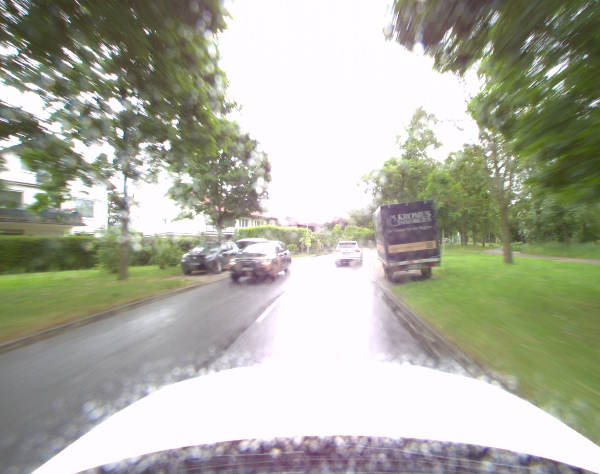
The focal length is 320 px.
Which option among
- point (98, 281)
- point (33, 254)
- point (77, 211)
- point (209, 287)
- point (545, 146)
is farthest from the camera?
point (77, 211)

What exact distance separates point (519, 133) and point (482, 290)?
15.7 ft

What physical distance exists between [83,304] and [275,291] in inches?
188

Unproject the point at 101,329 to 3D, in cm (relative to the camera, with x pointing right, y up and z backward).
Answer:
(-362, -168, -610)

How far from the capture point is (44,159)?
37.0 feet

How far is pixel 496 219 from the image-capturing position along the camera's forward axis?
49994 mm

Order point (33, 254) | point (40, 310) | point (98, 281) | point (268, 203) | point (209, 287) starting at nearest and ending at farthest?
point (40, 310) < point (209, 287) < point (98, 281) < point (33, 254) < point (268, 203)

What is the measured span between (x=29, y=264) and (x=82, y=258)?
2.53m

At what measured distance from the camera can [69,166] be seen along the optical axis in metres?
11.6

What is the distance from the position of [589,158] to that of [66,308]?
1096 cm

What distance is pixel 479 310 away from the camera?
5958mm

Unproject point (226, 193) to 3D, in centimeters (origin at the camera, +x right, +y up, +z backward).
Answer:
(-522, 308, -2343)

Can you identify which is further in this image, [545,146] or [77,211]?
[77,211]

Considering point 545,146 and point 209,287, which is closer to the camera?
point 545,146

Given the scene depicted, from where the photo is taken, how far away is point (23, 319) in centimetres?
625

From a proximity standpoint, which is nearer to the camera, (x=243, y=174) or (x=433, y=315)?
(x=433, y=315)

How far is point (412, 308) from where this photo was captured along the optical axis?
685 centimetres

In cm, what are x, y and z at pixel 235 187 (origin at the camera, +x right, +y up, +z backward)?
(-423, 323, -2160)

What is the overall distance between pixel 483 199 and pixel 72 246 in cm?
2235

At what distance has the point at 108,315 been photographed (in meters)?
7.19

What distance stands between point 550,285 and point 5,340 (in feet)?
35.7

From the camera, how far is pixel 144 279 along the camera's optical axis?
41.7ft

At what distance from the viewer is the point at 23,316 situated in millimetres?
6533
